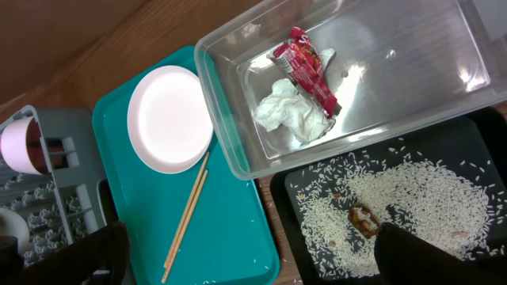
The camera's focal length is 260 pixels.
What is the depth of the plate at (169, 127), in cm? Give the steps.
Physical size ≈ 18.8 cm
Edge pixels: (153, 71), (182, 171)
Size in the image = √((182 - 153)² + (171 - 71)²) = 104 px
Distance from the camera = focal length · physical size / size in the image = 260 · 18.8 / 104 = 47.0 cm
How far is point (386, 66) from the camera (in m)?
0.328
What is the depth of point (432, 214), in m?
0.316
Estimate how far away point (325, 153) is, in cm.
27.8
